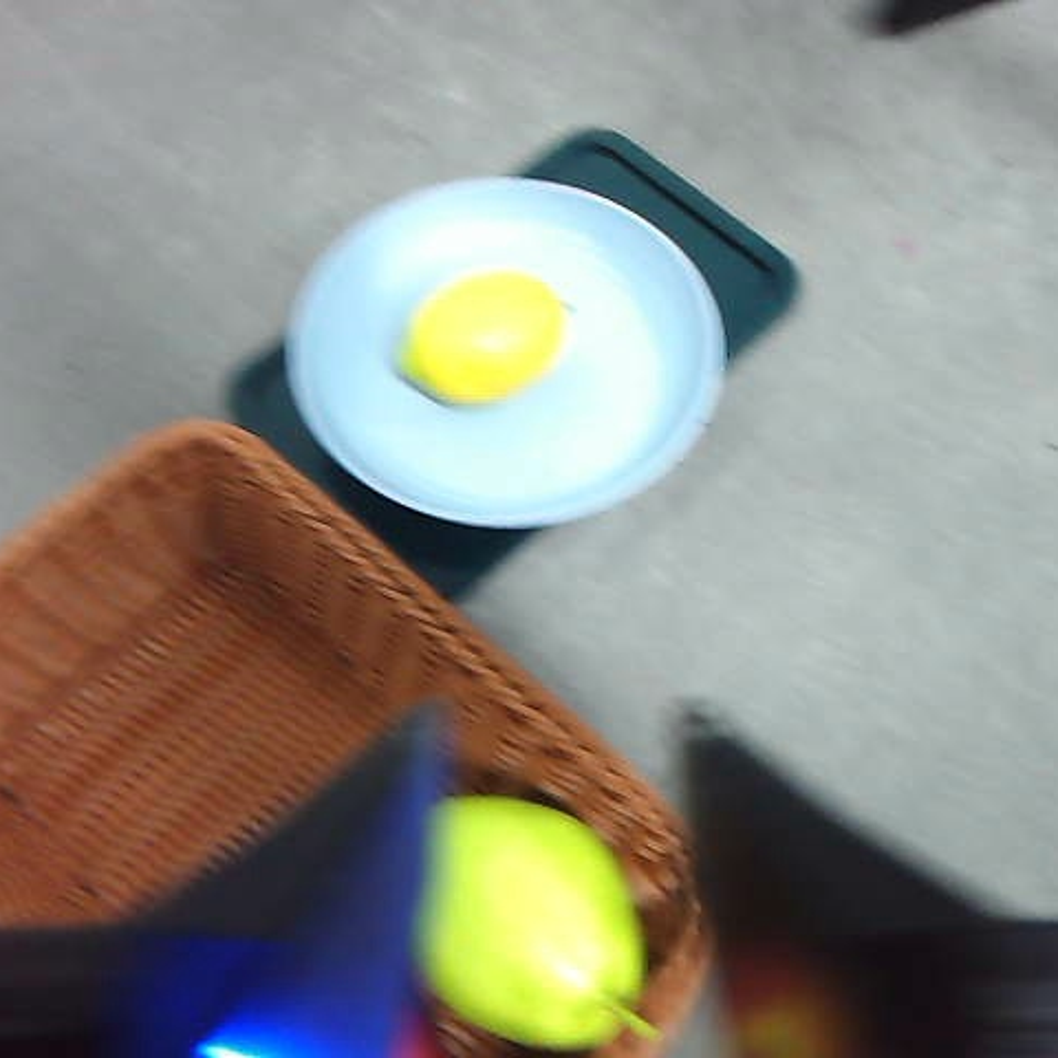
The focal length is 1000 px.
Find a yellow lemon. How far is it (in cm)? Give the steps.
Position in the image: (483, 336)
Opposite edges: (402, 338), (565, 338)
Span in the image = 565 - 402 = 163 px
Physical span ~ 7.5 cm
Depth = focal length * physical span / span in the image = 1000 * 7.5 / 163 = 46.0 cm
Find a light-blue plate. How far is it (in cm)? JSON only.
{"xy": [609, 419], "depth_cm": 48.1}
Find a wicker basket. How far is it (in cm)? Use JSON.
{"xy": [80, 662], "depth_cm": 42.0}
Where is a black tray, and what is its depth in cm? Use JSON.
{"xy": [697, 219], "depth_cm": 54.1}
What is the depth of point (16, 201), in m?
0.56
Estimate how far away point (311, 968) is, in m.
0.08
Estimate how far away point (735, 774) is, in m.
0.11
